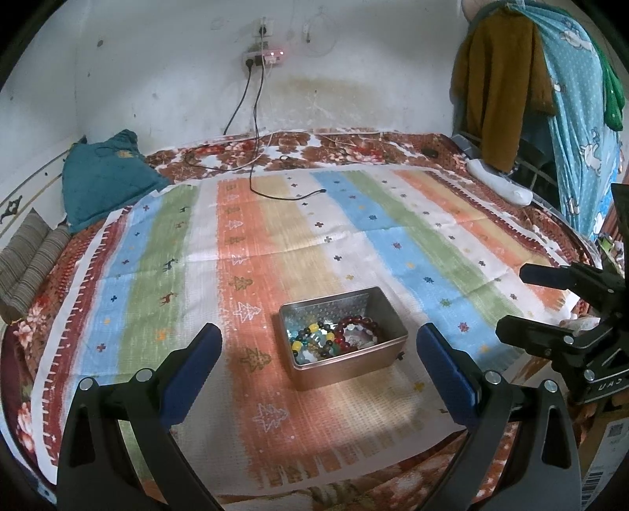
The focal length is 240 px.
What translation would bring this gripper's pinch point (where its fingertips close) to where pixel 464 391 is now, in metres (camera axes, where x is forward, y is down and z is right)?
(-0.068, 0.010, 0.050)

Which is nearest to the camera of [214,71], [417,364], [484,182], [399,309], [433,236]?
[417,364]

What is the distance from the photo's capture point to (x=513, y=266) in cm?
48.6

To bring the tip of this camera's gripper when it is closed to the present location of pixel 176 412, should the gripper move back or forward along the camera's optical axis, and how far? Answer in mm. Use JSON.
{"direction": "back", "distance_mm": 69}

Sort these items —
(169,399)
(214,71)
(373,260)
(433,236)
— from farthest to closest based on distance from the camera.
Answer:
(214,71) > (433,236) > (373,260) > (169,399)

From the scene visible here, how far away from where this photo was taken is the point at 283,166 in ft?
2.81

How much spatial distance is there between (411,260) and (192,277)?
43.4 centimetres

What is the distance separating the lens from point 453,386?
7.0 cm

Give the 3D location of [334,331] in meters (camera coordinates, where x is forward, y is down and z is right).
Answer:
(0.335, 0.104, 0.023)

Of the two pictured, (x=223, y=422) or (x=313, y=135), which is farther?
(x=313, y=135)

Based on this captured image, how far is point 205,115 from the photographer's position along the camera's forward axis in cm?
87.0

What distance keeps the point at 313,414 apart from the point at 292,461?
6.5cm

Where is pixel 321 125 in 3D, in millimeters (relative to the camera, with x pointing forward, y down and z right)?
(1072, -664, 16)

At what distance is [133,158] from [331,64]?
96.5 cm

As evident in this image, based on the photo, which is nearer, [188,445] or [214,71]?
[188,445]

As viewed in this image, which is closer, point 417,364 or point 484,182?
point 417,364

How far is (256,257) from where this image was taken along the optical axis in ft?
1.51

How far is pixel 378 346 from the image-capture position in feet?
0.84

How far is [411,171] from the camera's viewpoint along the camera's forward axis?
0.93 meters

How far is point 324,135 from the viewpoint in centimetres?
103.6

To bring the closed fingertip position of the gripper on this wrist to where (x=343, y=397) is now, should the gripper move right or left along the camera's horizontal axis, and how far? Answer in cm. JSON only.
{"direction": "right", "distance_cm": 3.1}

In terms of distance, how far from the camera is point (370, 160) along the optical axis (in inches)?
38.26

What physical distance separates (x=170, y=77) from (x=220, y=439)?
1252mm

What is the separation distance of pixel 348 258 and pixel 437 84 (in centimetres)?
132.6

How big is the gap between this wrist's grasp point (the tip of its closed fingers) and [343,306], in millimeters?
208

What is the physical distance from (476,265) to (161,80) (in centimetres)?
136.2

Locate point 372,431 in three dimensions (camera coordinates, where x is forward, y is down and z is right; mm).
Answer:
(219, 195, 62)
